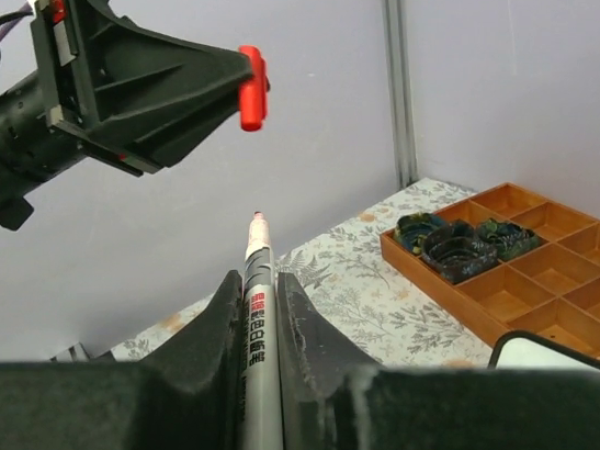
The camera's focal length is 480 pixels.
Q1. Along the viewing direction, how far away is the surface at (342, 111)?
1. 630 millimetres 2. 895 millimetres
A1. 2

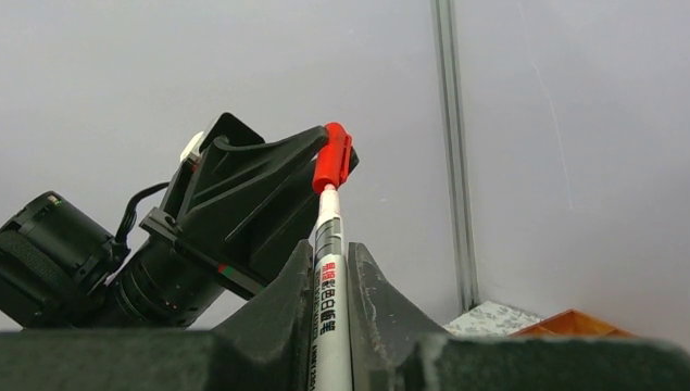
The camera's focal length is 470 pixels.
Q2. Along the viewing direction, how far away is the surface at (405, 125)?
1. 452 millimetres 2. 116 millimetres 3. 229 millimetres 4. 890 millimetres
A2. 4

